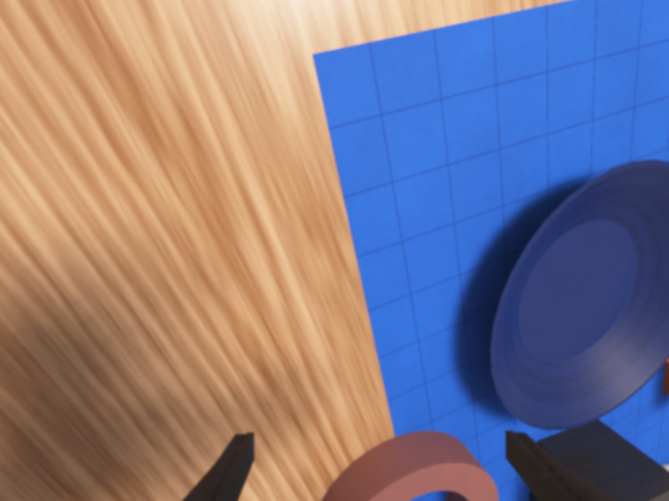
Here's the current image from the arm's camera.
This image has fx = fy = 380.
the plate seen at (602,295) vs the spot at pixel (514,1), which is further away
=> The plate seen at (602,295)
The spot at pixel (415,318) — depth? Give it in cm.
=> 20.1 centimetres
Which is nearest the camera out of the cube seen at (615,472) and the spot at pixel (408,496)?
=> The spot at pixel (408,496)
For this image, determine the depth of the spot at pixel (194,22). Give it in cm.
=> 12.9 centimetres
